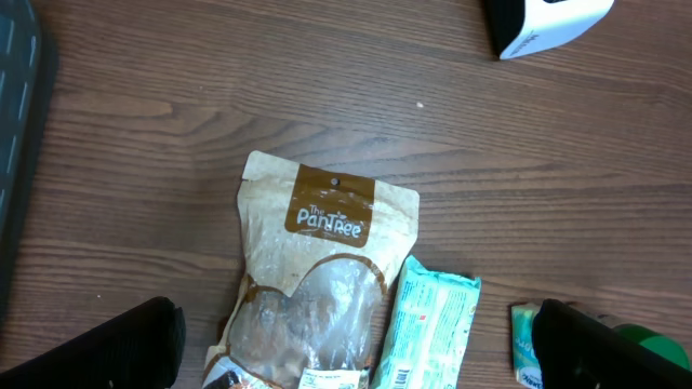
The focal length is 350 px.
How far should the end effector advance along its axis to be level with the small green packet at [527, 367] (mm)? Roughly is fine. 151
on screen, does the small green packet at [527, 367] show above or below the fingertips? below
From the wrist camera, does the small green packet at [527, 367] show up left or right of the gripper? right
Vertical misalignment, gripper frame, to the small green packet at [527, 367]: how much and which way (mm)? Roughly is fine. down by 216
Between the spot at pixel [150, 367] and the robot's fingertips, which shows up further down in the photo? the spot at pixel [150, 367]
